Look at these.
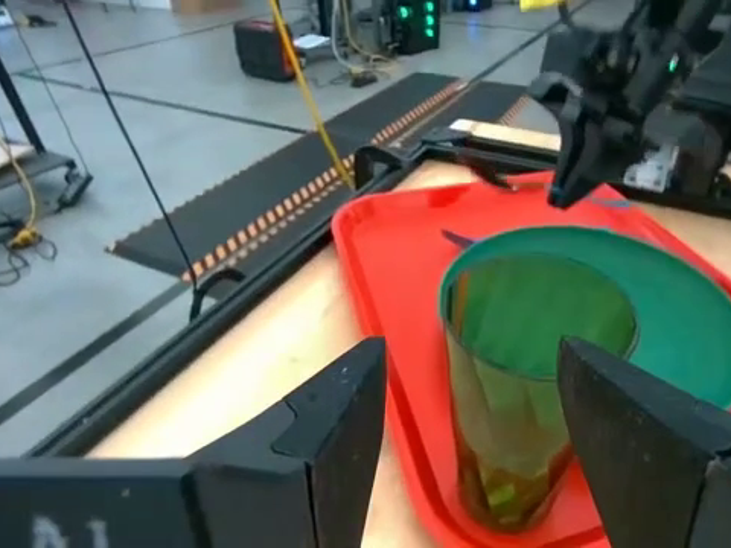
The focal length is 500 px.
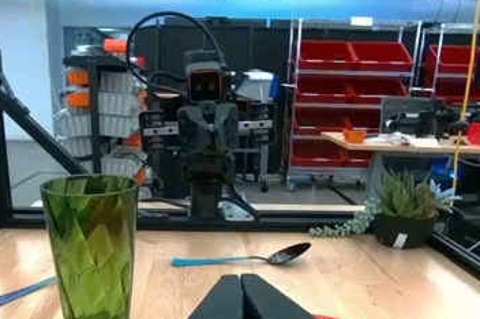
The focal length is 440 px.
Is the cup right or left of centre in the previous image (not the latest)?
right

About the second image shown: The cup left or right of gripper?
left

